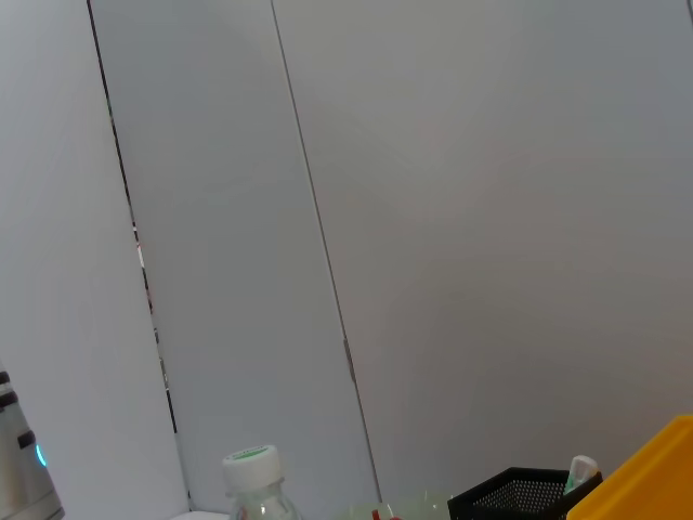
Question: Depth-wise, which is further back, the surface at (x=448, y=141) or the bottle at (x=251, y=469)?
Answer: The surface at (x=448, y=141).

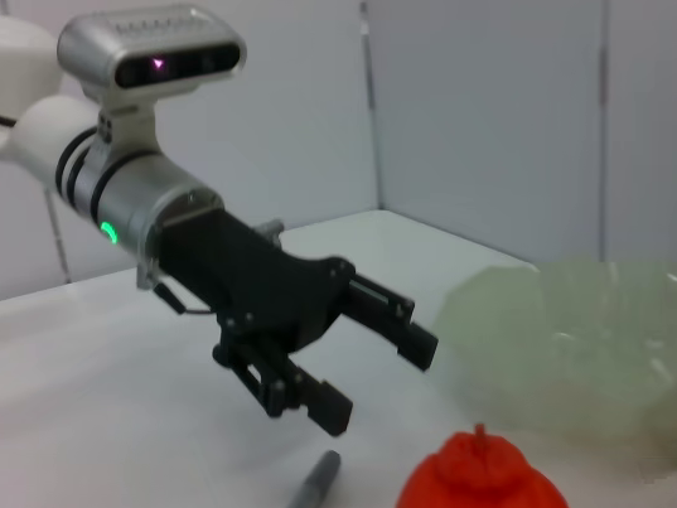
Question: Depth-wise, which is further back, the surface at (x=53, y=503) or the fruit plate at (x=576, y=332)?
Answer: The fruit plate at (x=576, y=332).

